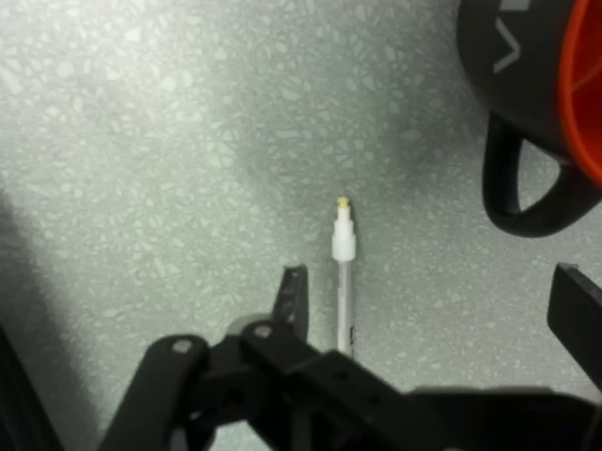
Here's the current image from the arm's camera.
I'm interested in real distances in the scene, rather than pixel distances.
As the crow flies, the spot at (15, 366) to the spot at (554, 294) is 219 millimetres.
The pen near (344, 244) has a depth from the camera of 212 millimetres.
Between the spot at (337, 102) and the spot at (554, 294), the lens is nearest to the spot at (554, 294).
